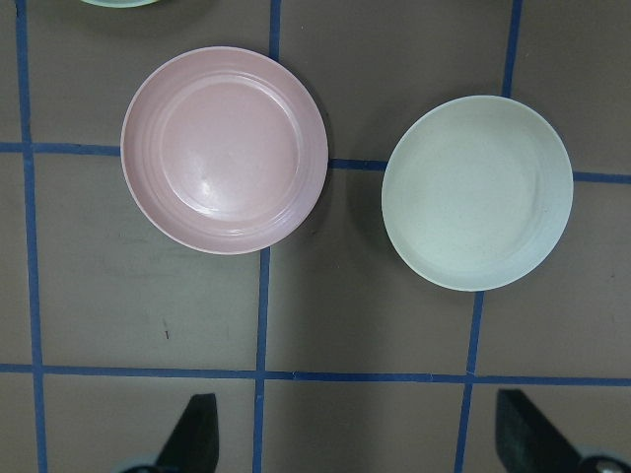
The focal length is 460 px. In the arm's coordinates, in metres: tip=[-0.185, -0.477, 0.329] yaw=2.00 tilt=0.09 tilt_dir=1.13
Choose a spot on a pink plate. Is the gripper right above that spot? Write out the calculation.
Pink plate: at (224, 152)
Going straight down, the gripper lands at: (312, 237)
Error right in the picture ≈ -0.090 m
Error up in the picture ≈ 0.092 m
Picture right, in the arm's axes = (cos(yaw), sin(yaw)) = (cos(2.00), sin(2.00)) = (-0.416, 0.909)
Picture up, in the arm's axes = (-sin(yaw), cos(yaw)) = (-0.909, -0.416)
Move = error right × picture right + error up × picture up = -0.090 × (-0.416, 0.909) + 0.092 × (-0.909, -0.416) = (-0.046, -0.120) m
Goal = tip + move = (-0.185, -0.477) + (-0.046, -0.120) = (-0.231, -0.597) m
Distance to move = √((-0.046)² + (-0.120)²) = 0.129 m
Lined up (within 0.02 m)? 0.129 ≥ 0.02, so no
